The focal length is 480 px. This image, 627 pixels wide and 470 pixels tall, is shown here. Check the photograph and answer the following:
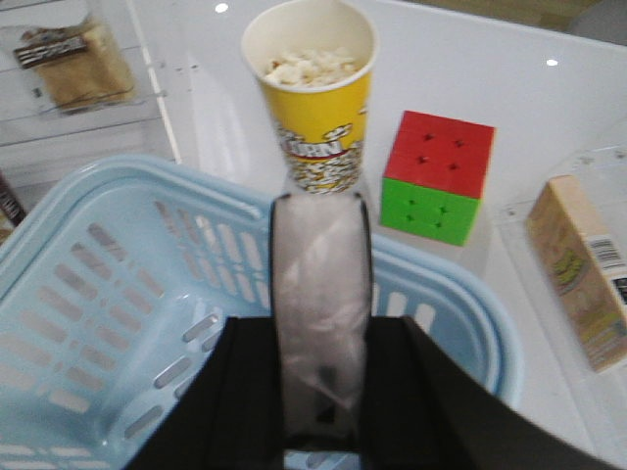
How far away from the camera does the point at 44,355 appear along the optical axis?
351 millimetres

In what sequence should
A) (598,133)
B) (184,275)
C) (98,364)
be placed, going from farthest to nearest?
(598,133), (184,275), (98,364)

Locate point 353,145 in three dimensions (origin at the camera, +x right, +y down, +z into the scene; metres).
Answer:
(0.042, -0.077, 0.475)

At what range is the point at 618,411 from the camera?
410 millimetres

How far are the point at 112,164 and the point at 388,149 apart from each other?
0.330 m

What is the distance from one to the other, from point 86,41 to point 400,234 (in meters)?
0.349

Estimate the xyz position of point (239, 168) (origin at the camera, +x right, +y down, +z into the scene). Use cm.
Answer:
(-8.4, -6.5, 57.2)

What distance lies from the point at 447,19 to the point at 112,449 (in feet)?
2.160

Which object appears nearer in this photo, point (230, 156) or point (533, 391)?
point (533, 391)

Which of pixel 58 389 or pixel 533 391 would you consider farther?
pixel 533 391

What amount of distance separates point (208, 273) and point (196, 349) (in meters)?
0.072

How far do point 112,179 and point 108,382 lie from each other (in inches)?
7.50

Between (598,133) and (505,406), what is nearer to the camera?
(505,406)

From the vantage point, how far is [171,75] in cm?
66.4

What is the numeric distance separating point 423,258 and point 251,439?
0.742 feet

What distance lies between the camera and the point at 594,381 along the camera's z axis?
16.68 inches

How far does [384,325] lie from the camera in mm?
111

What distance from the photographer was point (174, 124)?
0.618 metres

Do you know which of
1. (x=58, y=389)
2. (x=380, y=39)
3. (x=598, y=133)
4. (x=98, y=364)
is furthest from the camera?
(x=380, y=39)

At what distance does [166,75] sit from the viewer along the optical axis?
658 mm

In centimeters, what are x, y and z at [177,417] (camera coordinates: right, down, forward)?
(-2.2, 3.3, 8.1)

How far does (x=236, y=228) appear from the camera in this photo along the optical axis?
0.343 metres

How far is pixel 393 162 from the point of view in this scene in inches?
17.63
